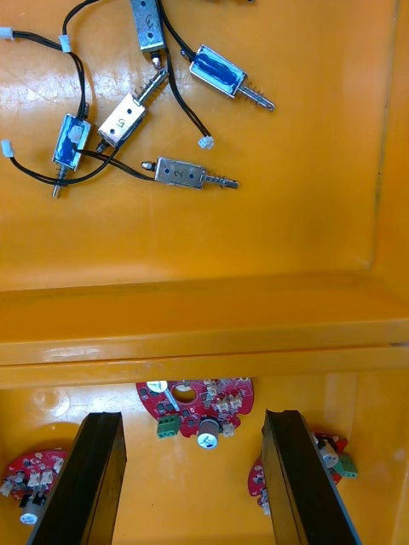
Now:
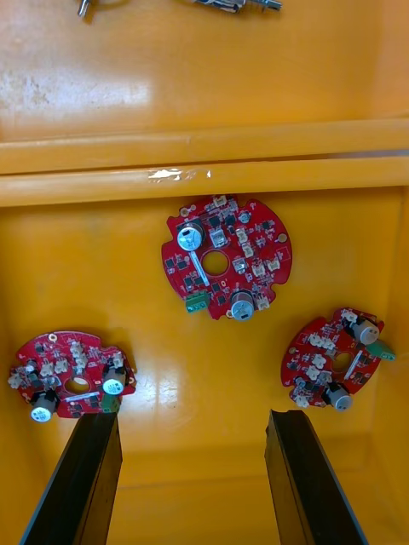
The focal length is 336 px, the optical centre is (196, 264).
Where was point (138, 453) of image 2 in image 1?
[120, 542]
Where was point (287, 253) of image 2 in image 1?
[249, 390]
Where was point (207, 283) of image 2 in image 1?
[177, 409]
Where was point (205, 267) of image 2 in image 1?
[176, 395]
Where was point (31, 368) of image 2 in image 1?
[20, 480]
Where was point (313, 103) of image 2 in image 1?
[273, 259]
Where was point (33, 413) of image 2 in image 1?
[22, 518]
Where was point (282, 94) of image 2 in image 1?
[243, 252]
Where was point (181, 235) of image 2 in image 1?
hidden
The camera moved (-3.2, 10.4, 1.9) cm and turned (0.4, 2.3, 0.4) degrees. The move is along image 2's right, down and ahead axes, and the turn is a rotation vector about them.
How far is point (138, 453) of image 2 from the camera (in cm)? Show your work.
Same point in image 1: (120, 542)
Lens distortion: too large to triangulate
Depth by eye ≈ 29.9 cm
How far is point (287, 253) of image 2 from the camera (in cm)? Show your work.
Same point in image 1: (249, 390)
Lens distortion: small
Without the rotation = (249, 390) rotated by (-0.4, -2.3, -0.4) degrees = (236, 392)
Disparity in y = 392 - 253 = 139 px
Pixels from centre = 392 - 264 = 128 px
Depth = (focal length × move down - pixels from centre × move ahead) / disparity = (336 × 10.4 - 128 × 1.9) / 139 = (3494.4 - 243.2) / 139 = 3251.2 / 139 = 23.4 cm
